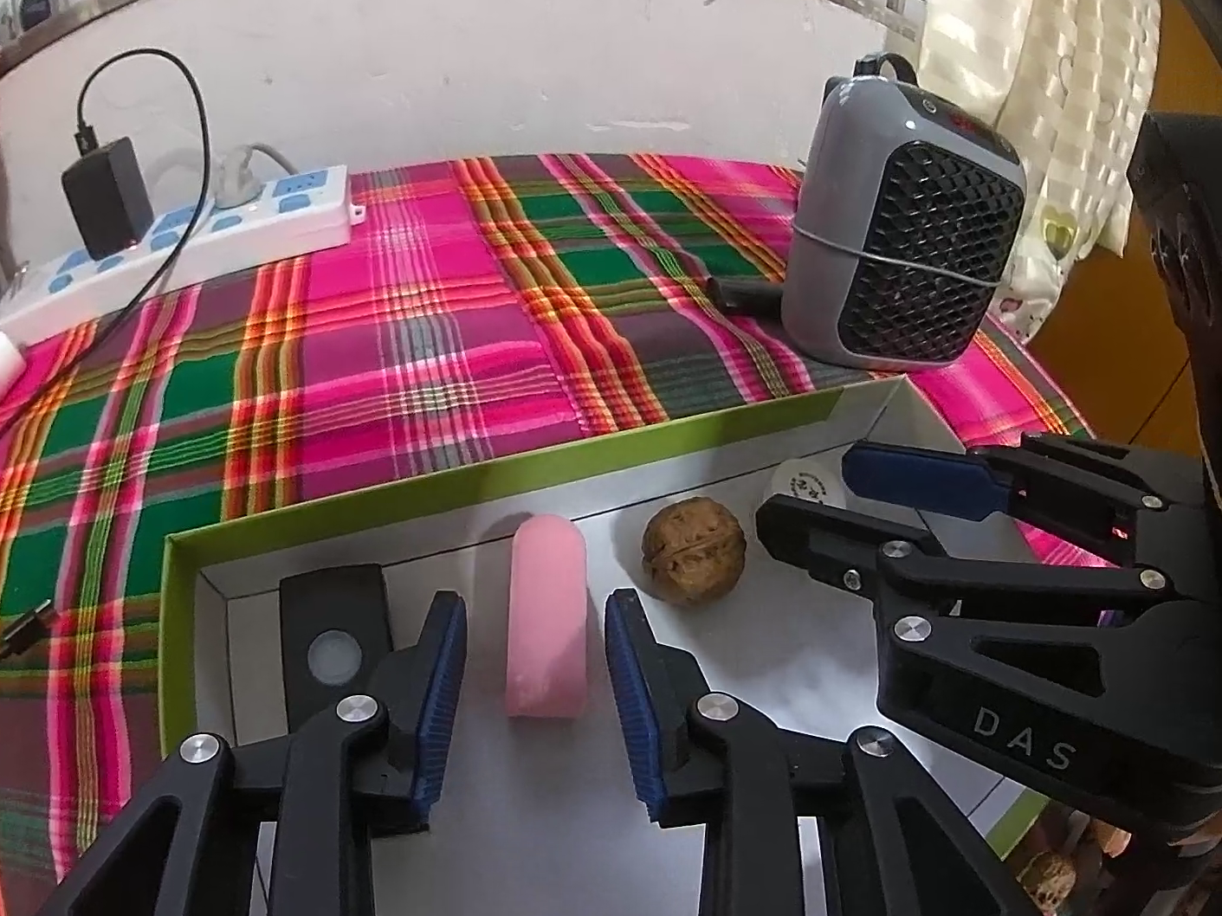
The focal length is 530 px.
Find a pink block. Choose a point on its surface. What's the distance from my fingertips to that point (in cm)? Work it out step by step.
Where the fingertips would meet: pixel (533, 608), depth ≈ 13.1 cm
Pink block: pixel (546, 657), depth ≈ 11.0 cm
Forward = object depth - fingertip depth = 11.0 - 13.1 = -2.1 cm
Right of the fingertips ≈ 0.3 cm
Down from the fingertips ≈ 0.6 cm
Total distance = √(forward² + right² + down²) = √((-2.1)² + 0.3² + 0.6²) = 2.2 cm
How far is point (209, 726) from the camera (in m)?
0.098
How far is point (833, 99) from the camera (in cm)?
13.8
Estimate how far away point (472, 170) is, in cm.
33.4
